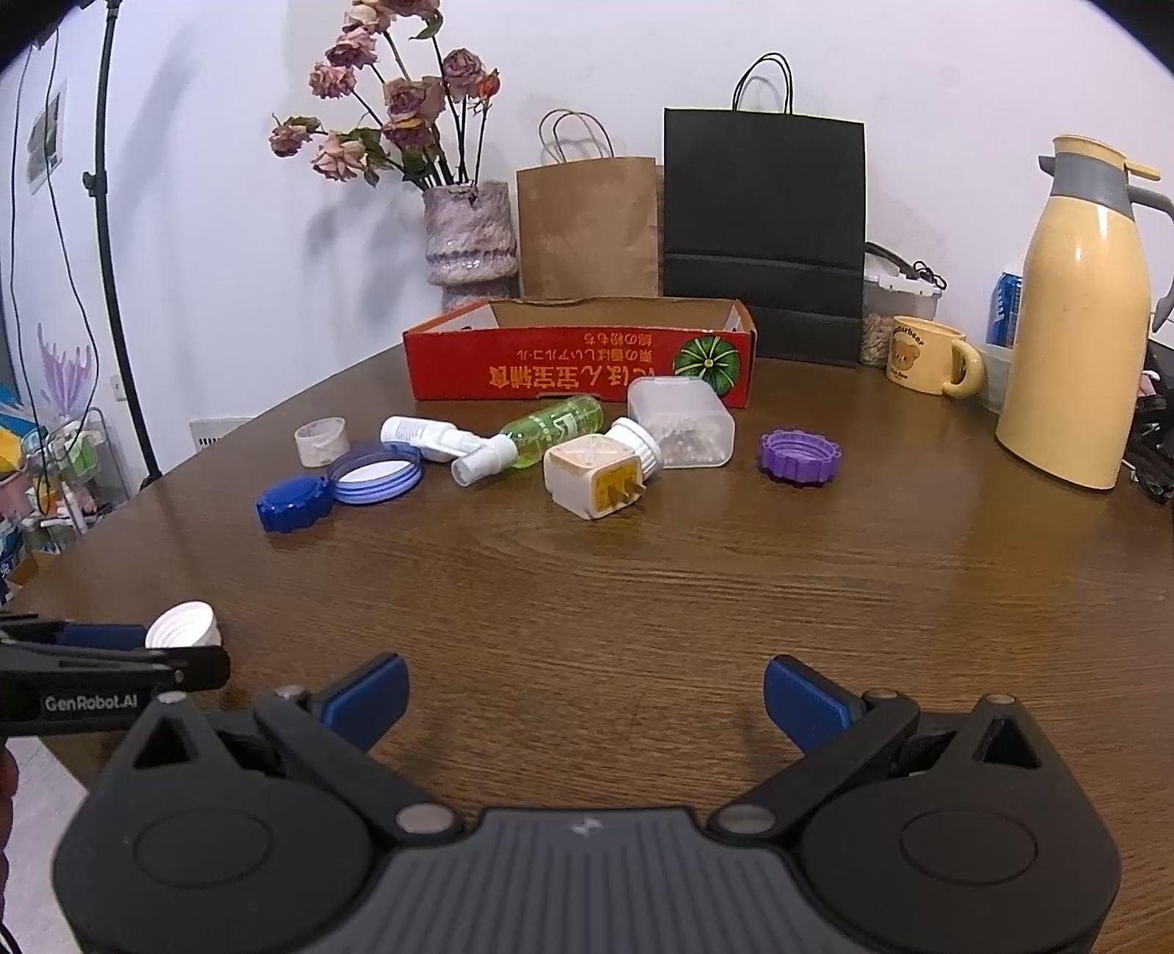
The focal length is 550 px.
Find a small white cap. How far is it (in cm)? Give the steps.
Pixel: (495, 455)
Edges: (455, 481), (513, 443)
Apparent size = sqrt((513 - 455)^2 + (481 - 443)^2) = 69 px
True size: about 4.5 cm
Depth = focal length * true size / apparent size = 550 * 4.5 / 69 = 35.9 cm
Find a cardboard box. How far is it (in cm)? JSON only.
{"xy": [588, 346], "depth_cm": 46.0}
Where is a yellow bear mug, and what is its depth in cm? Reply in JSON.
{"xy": [931, 359], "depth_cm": 51.3}
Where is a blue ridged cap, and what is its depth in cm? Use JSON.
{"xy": [291, 505], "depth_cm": 30.6}
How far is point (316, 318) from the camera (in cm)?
90.2
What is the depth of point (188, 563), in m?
0.284
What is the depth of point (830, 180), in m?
0.510
